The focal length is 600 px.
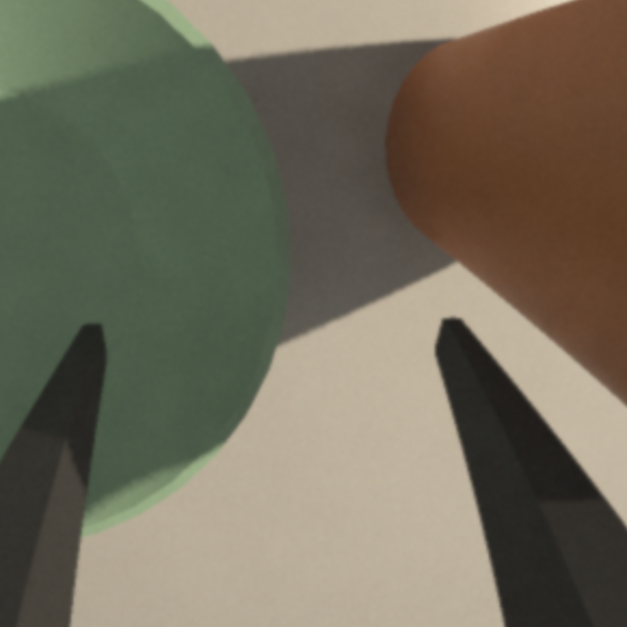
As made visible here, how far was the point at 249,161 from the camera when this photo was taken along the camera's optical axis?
121 millimetres

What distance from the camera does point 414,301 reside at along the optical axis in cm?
17.2

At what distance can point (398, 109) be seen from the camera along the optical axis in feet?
0.47

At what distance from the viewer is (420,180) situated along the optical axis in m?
0.13

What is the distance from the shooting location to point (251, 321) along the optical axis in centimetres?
13.5

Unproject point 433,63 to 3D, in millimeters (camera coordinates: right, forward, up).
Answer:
(30, 135, 59)

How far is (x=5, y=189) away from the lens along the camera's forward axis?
0.397 ft

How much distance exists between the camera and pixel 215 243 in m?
0.13

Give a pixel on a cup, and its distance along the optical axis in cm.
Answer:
(617, 178), 6.9 cm

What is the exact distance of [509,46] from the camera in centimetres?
10.3
